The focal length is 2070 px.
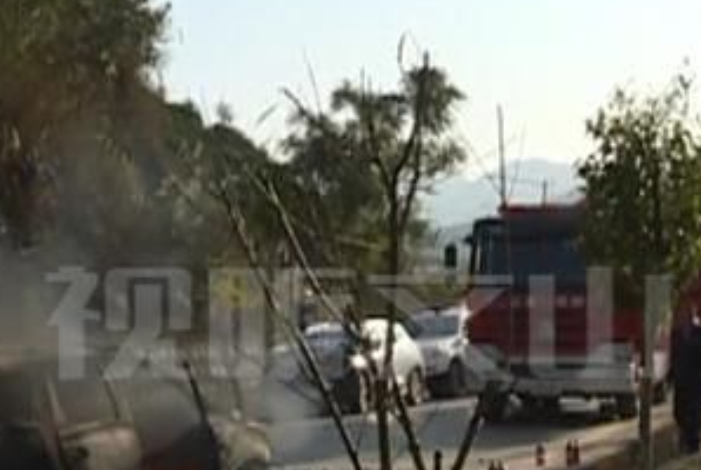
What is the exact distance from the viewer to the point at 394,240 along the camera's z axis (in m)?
5.34

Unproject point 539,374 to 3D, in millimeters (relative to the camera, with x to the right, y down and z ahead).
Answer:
(2347, 1740, 25872)

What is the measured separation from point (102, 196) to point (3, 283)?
4212 millimetres

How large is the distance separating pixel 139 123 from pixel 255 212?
16772mm

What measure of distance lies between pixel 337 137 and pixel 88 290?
1209cm

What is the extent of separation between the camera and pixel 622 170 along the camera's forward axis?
548 inches

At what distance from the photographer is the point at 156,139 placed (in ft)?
70.8

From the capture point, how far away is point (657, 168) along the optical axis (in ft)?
45.5

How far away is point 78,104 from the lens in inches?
886

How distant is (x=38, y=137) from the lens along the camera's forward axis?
793 inches

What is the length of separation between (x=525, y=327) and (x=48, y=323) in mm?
11560

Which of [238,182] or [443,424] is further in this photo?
[443,424]

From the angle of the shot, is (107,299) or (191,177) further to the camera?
(107,299)

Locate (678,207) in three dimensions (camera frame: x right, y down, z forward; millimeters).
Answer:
(2167, -176, 13911)

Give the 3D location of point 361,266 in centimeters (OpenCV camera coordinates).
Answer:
(3, 9, 596)

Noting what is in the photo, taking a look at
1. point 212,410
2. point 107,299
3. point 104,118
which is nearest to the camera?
point 212,410

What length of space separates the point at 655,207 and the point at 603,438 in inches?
333

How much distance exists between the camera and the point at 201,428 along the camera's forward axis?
13.1 m

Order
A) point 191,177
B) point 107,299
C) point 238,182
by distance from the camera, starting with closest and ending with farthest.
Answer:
point 238,182
point 191,177
point 107,299

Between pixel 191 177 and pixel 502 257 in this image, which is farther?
pixel 502 257

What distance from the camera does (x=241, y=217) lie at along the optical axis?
5.63 meters

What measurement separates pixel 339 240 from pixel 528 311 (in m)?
20.3

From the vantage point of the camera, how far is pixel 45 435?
39.4 feet
